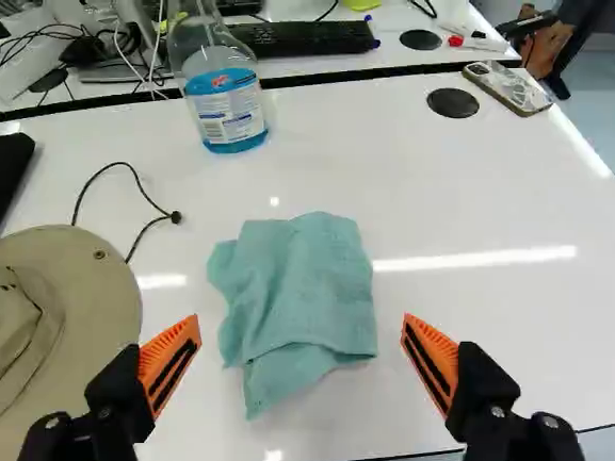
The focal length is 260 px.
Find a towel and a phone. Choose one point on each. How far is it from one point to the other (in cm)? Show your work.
Towel: pixel (298, 298), depth ≈ 25.0 cm
Phone: pixel (508, 87), depth ≈ 45.6 cm
Offset in the image plane ≈ 52.8 cm
Depth offset = 45.6 - 25.0 = 20.6 cm
Total distance = √(offset in the image plane² + depth offset²) = √(52.8² + 20.6²) = 56.7 cm
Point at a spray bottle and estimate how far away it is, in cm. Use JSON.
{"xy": [223, 96], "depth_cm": 34.5}
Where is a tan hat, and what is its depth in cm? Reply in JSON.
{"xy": [42, 331], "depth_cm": 26.2}
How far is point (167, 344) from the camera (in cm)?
14.2
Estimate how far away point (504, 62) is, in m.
0.513
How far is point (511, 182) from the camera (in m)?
0.371
